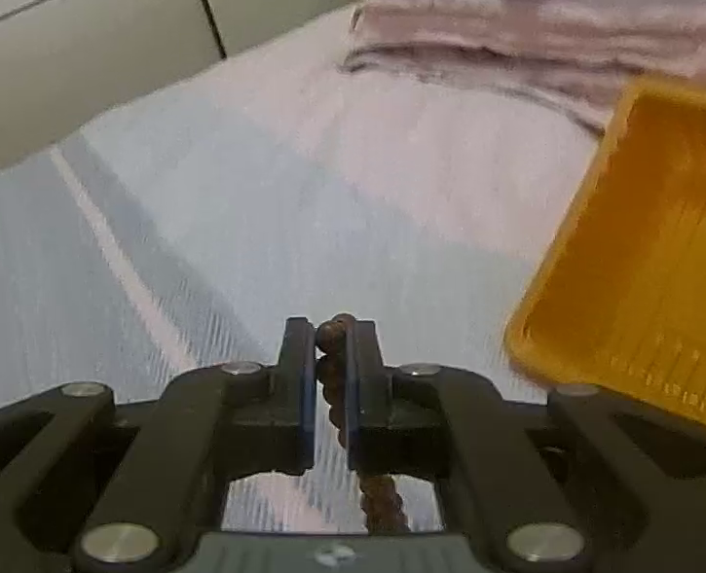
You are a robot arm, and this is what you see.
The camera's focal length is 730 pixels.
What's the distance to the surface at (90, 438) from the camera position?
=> 3.5 inches
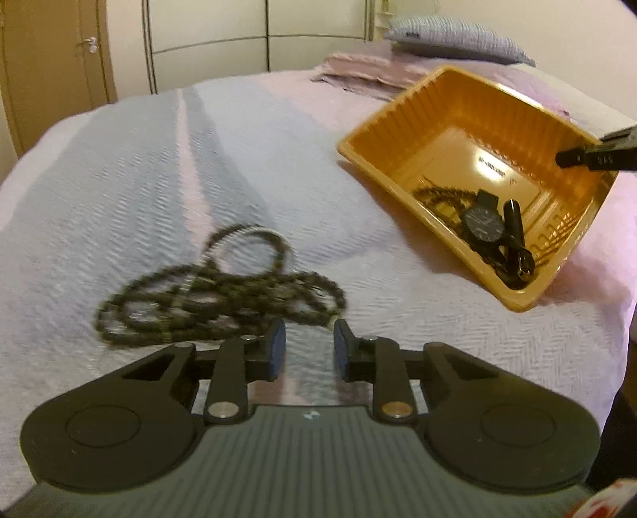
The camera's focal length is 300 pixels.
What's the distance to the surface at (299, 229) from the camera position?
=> 9.9 inches
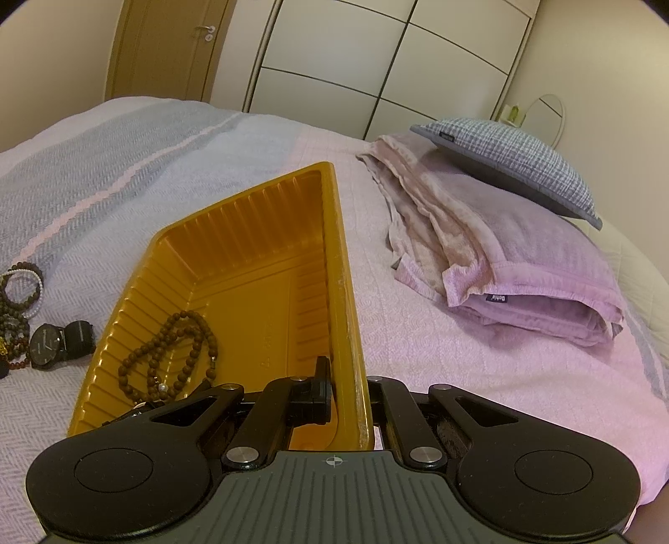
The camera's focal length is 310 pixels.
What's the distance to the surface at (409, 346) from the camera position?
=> 13.2 inches
